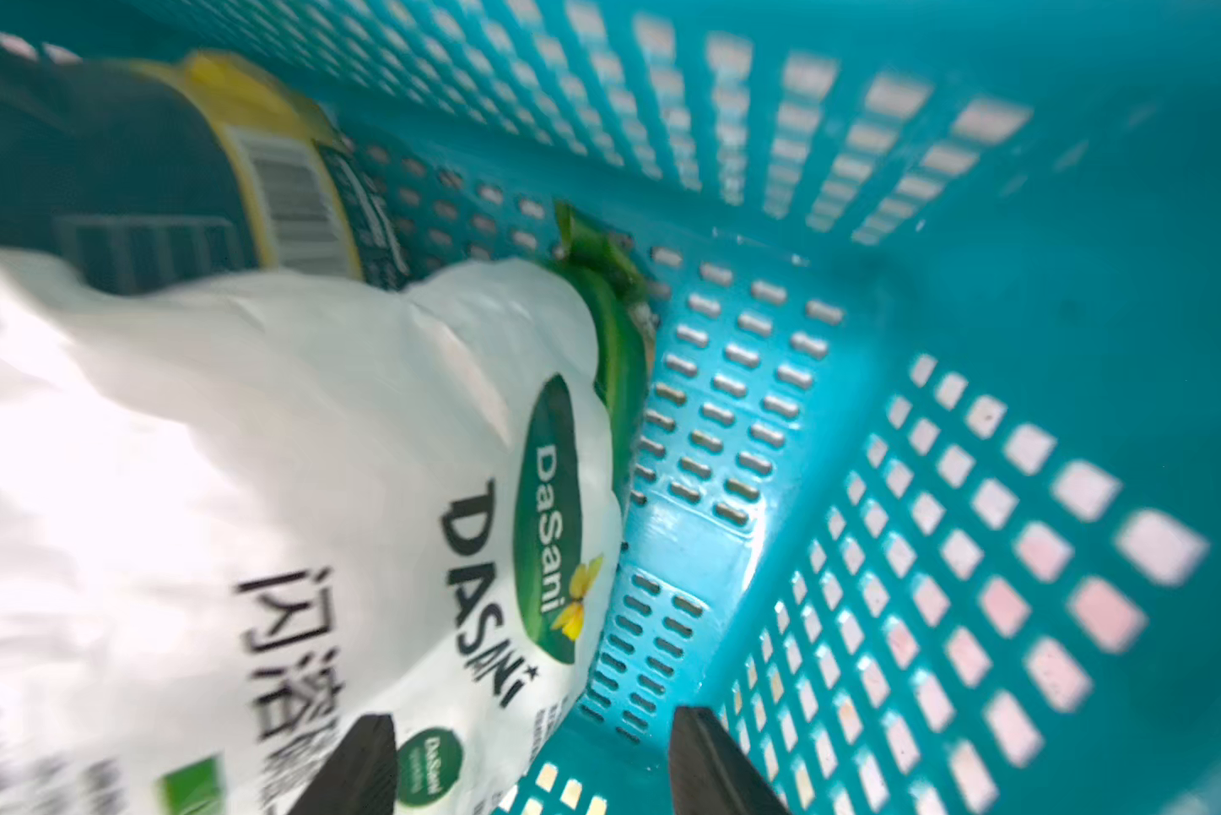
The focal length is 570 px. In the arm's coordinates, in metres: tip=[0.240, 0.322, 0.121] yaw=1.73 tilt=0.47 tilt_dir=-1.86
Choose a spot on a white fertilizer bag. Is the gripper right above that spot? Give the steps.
White fertilizer bag: at (76, 492)
Spot straight below the gripper: (665, 499)
Error right in the image ≈ -0.052 m
Error up in the image ≈ 0.045 m
Image right, in the arm's axes = (cos(yaw), sin(yaw)) = (cos(1.73), sin(1.73)) = (-0.159, 0.987)
Image up, in the arm's axes = (-sin(yaw), cos(yaw)) = (-0.987, -0.159)
Move = error right × image right + error up × image up = -0.052 × (-0.159, 0.987) + 0.045 × (-0.987, -0.159) = (-0.036, -0.058) m
New position = tip + move = (0.240, 0.322) + (-0.036, -0.058) = (0.204, 0.264) m
Length of the move = √((-0.036)² + (-0.058)²) = 0.068 m
Lined up (within 0.02 m)? 0.068 ≥ 0.02, so no
